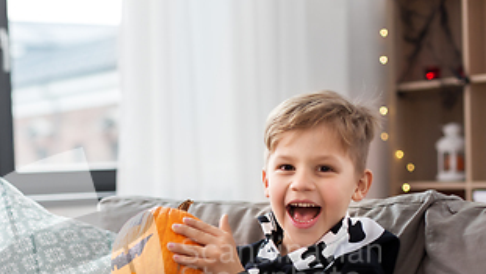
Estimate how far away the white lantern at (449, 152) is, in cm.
325.6
